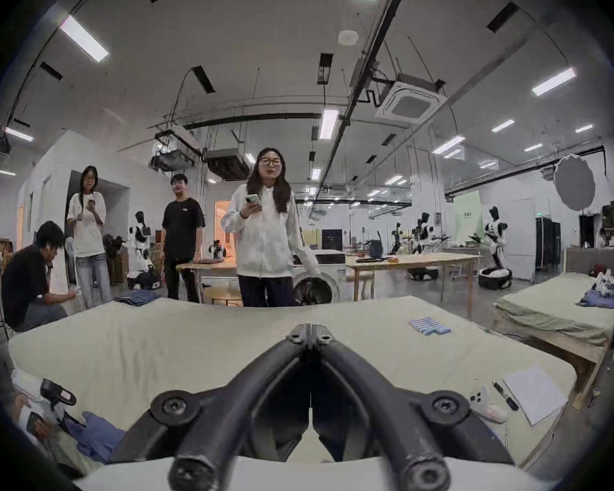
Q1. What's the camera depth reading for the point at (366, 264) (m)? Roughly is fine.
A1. 1.7 m

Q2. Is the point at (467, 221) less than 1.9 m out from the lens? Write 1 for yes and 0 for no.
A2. 0

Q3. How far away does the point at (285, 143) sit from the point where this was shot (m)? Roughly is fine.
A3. 7.9 m

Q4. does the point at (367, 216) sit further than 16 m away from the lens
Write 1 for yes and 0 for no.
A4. 0

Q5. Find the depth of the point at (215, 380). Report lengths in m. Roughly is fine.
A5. 0.4 m

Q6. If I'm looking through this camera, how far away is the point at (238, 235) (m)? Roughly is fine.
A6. 1.2 m

